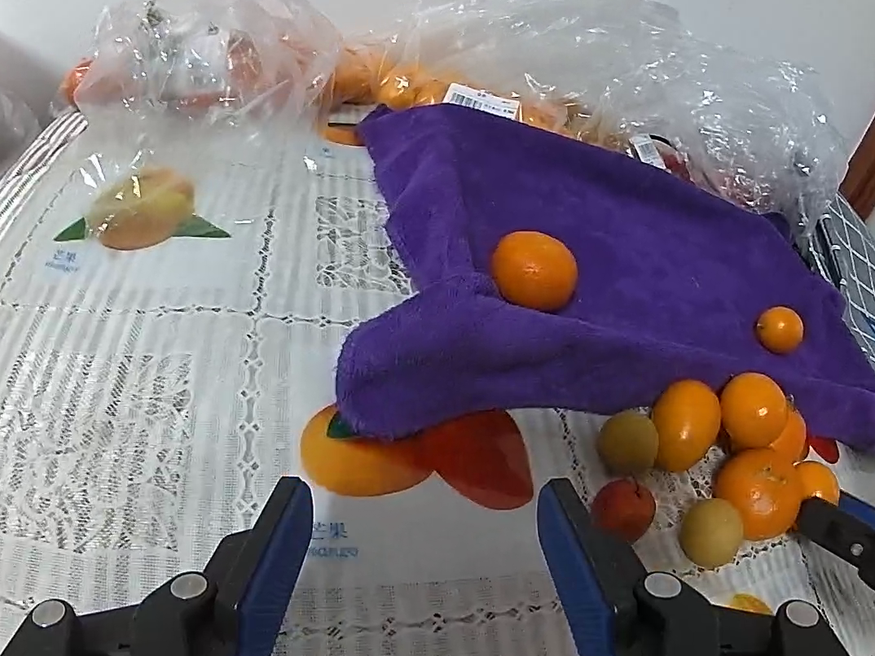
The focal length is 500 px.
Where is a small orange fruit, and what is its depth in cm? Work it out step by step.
Position in the image: (535, 271)
Endpoints: (491, 259), (576, 281)
Apparent size = √((576 - 491)² + (281 - 259)²) = 88 px
Physical size ≈ 4.0 cm
Depth = focal length × physical size / apparent size = 500 × 4.0 / 88 = 22.7 cm
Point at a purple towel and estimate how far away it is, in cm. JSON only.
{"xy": [679, 271], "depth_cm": 31.0}
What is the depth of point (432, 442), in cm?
17.4
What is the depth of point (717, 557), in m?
0.156
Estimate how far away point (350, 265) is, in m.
0.228
